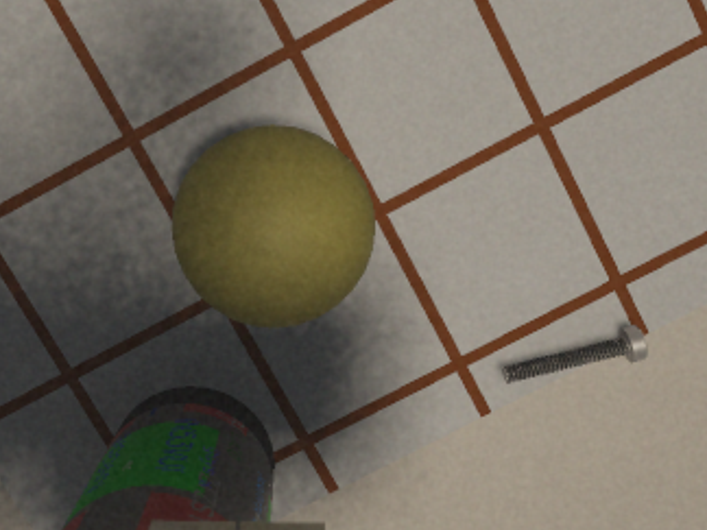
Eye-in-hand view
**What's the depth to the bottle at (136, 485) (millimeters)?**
Its depth is about 194 millimetres.

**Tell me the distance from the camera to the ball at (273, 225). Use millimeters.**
The camera is 194 millimetres from the ball at (273, 225).

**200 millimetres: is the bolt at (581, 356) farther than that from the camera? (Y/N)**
Y

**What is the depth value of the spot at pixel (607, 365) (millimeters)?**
The depth is 267 millimetres.

